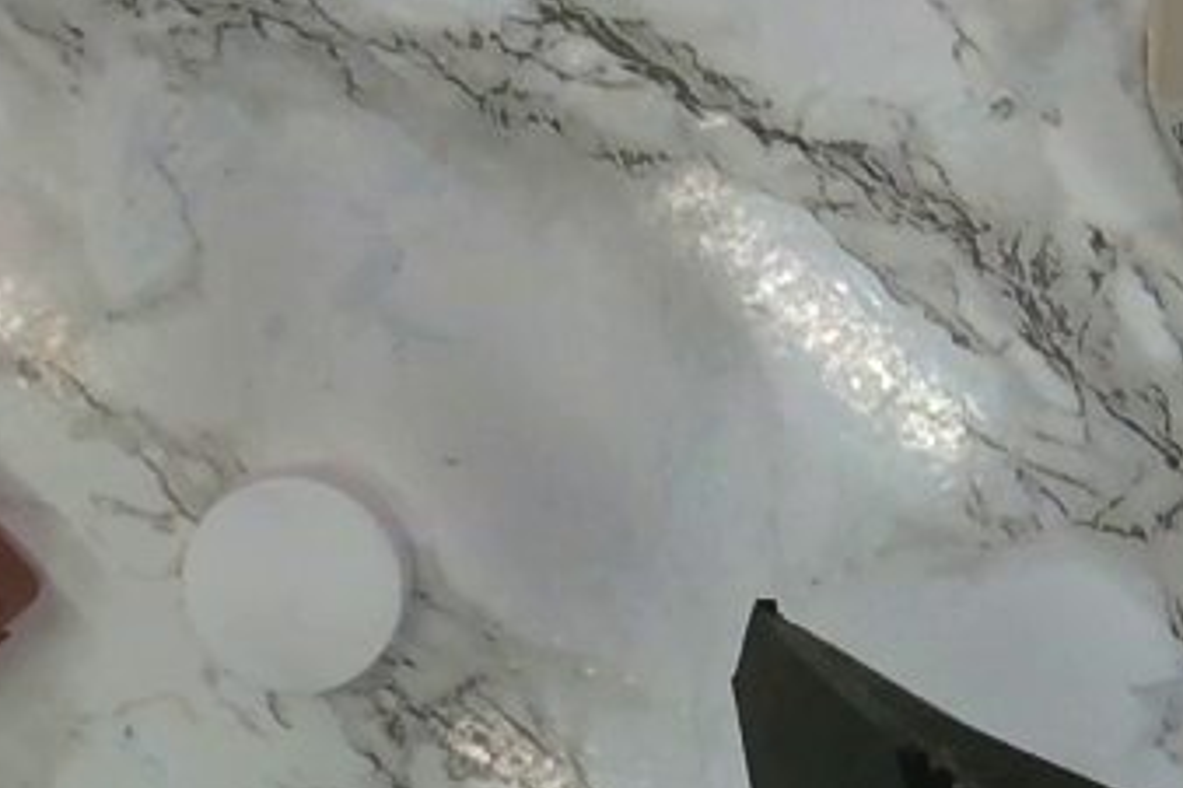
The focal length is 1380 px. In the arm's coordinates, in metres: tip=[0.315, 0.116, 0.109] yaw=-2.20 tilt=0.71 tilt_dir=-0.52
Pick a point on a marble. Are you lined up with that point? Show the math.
Marble: pixel (537, 85)
Spot straight below the gripper: (417, 500)
Gap right in the picture ≈ 0.021 m
Gap up in the picture ≈ 0.070 m
Picture right, in the arm's axes = (cos(yaw), sin(yaw)) = (cos(-2.20), sin(-2.20)) = (-0.589, -0.808)
Picture up, in the arm's axes = (-sin(yaw), cos(yaw)) = (0.808, -0.589)
Move = gap right × picture right + gap up × picture up = 0.021 × (-0.589, -0.808) + 0.070 × (0.808, -0.589) = (0.044, -0.058) m
New position = tip + move = (0.315, 0.116) + (0.044, -0.058) = (0.359, 0.058) m
Distance to move = √(0.044² + (-0.058)²) = 0.073 m
Lined up (within 0.02 m)? 0.073 ≥ 0.02, so no
